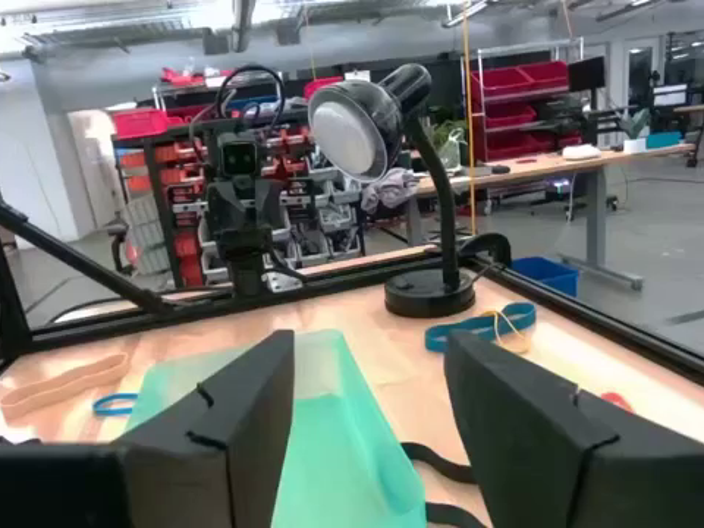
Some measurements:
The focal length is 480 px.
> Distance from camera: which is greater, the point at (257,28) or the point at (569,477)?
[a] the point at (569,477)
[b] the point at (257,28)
b
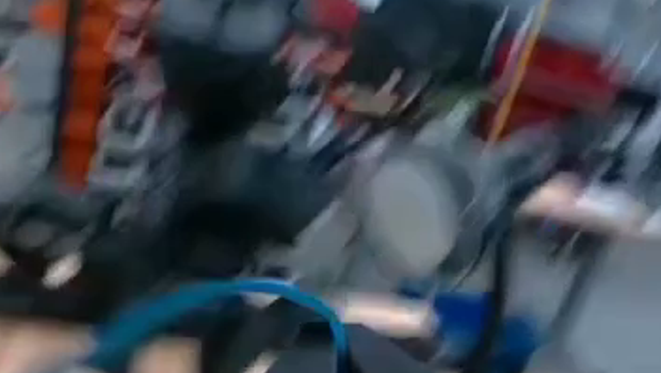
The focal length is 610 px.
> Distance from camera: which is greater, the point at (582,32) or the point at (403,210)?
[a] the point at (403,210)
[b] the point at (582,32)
b
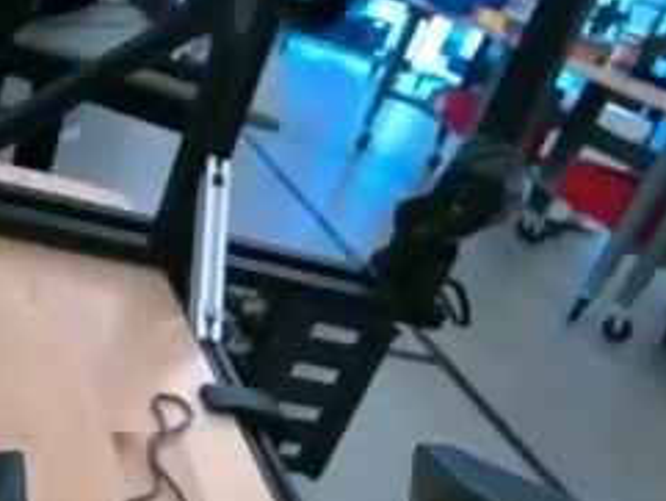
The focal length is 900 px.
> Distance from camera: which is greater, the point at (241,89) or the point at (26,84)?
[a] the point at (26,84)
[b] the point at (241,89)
a
